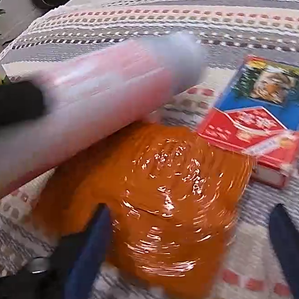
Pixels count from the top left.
1. Is the orange wrapper at pixel column 166, row 205 or is the spot at column 206, row 87 the farther one from the camera?
the spot at column 206, row 87
2. Is the spot at column 23, row 23 or is the spot at column 138, row 141 the farther one from the camera?
the spot at column 23, row 23
3. Is the spot at column 141, row 117 or is the spot at column 191, row 253 the farther one from the camera?
the spot at column 141, row 117
4. Estimate the distance that separates the spot at column 141, row 117 and the orange wrapper at pixel column 166, row 205. Roughly is fine.
0.06 m
5. Estimate depth: the spot at column 84, row 109. Roughly is fine.
0.13 m
6. what is distance between the spot at column 206, row 87 and the spot at column 23, row 23
Roughly is fine.
1.90 m
